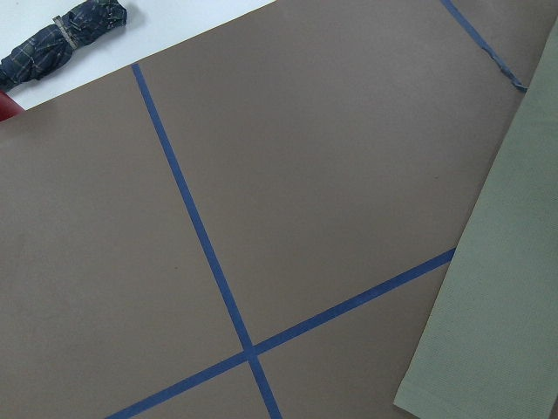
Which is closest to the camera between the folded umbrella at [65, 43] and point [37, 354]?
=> Point [37, 354]
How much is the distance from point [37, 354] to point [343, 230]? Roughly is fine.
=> About 35 centimetres
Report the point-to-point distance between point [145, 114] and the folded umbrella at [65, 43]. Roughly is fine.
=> About 27 centimetres
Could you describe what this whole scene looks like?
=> A brownish-grey surface is marked with blue lines, two of which cross near the bottom. A pale green sheet or panel covers part of the right side, and a dark, patterned fabric bundle held by a band lies on a white area at the top left. A bit of something red shows at the left edge.
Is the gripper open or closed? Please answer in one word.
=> Unclear
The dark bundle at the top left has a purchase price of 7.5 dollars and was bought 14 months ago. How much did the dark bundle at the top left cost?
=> 7.5 dollars
